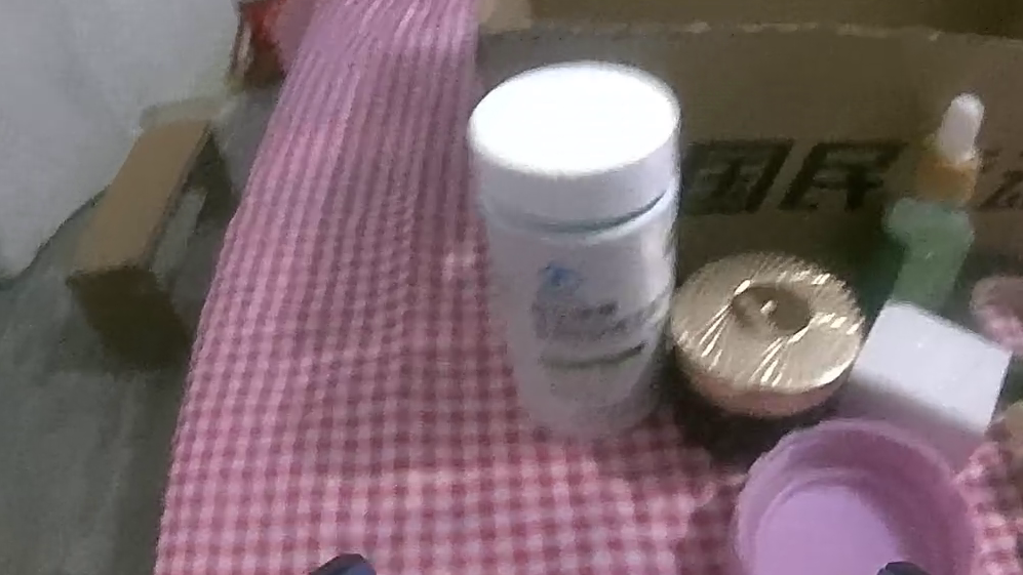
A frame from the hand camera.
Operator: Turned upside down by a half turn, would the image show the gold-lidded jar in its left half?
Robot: Yes
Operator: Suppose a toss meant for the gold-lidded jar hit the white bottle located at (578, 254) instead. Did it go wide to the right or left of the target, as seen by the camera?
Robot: Left
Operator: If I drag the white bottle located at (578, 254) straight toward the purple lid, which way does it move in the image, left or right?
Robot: Right
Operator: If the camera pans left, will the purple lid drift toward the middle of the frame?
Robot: No
